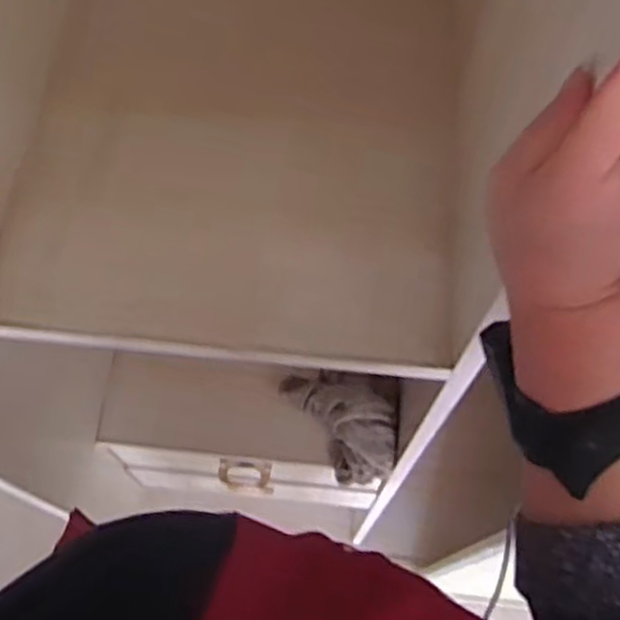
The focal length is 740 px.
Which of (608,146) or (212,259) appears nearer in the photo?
(608,146)

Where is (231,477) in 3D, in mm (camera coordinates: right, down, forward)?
(-112, 238, 1049)

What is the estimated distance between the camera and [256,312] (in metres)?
0.678

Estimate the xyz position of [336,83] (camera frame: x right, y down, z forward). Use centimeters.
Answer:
(2.6, -22.6, 73.7)

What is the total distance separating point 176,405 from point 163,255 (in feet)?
1.690

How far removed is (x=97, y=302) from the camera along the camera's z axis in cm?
65.9

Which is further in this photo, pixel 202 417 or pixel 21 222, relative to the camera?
pixel 202 417

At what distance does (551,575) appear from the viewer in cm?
37.9

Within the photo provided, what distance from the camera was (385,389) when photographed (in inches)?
39.66

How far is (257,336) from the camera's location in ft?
2.179

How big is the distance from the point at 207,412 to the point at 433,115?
2.135 feet

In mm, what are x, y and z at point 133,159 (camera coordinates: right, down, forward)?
(-169, -144, 699)

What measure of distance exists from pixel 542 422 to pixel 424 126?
1.348 feet

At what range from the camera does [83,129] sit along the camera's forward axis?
0.680 m

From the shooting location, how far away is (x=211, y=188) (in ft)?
2.358

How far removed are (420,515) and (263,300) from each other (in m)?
1.133

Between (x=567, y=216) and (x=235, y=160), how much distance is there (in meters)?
0.469

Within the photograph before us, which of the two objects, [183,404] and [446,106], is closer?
[446,106]

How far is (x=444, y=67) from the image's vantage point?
0.715 meters

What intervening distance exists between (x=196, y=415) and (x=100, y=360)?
0.230 meters

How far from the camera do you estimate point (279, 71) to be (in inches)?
29.05

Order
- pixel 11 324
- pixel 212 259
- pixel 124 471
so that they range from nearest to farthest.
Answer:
pixel 11 324
pixel 212 259
pixel 124 471

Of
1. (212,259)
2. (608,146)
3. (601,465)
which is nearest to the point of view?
(608,146)
